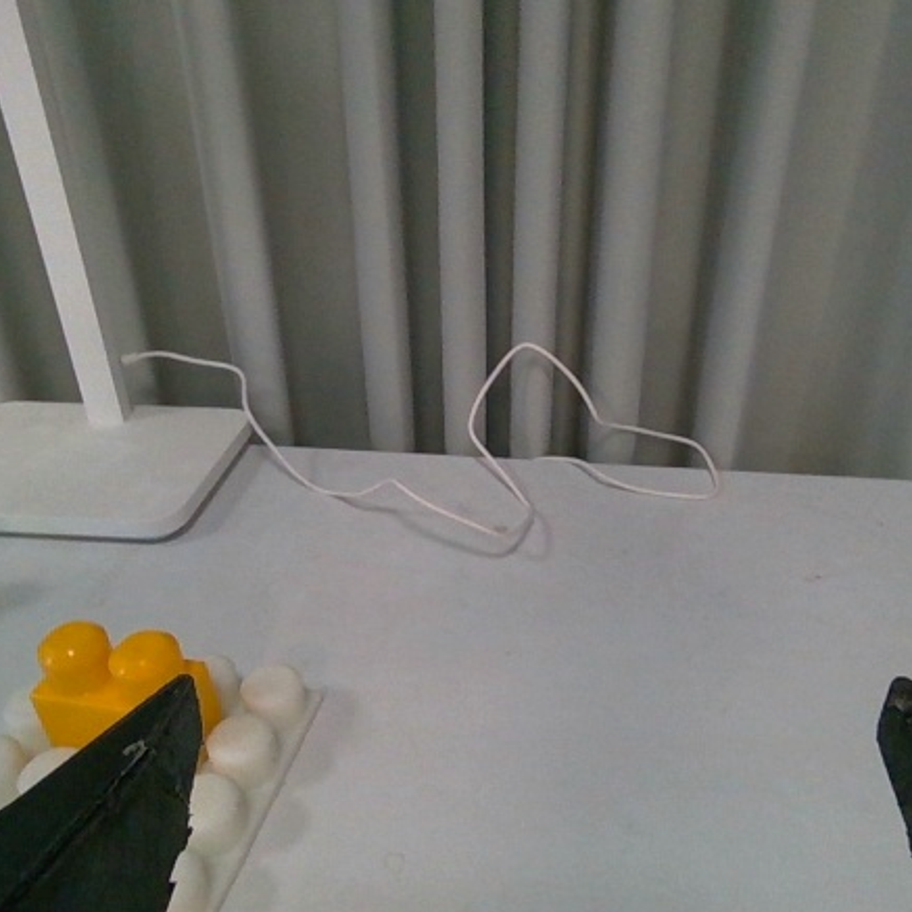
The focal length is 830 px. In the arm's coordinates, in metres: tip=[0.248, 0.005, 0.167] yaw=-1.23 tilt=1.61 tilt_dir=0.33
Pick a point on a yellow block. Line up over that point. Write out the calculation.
Yellow block: pixel (113, 673)
Going straight down, the gripper lands: below the picture
Gap right in the picture ~ -0.139 m
Gap up in the picture ~ 0.166 m
Picture right, in the arm's axes = (cos(yaw), sin(yaw)) = (cos(-1.23), sin(-1.23)) = (0.334, -0.942)
Picture up, in the arm's axes = (-sin(yaw), cos(yaw)) = (0.942, 0.334)
Move = gap right * picture right + gap up * picture up = -0.139 * (0.334, -0.942) + 0.166 * (0.942, 0.334) = (0.110, 0.186) m
Target = tip + move = (0.248, 0.005) + (0.110, 0.186) = (0.358, 0.191) m
Length of the move = sqrt(0.110**2 + 0.186**2) = 0.216 m
Lined up to begin with (within 0.02 m)? 0.216 >= 0.02, so no
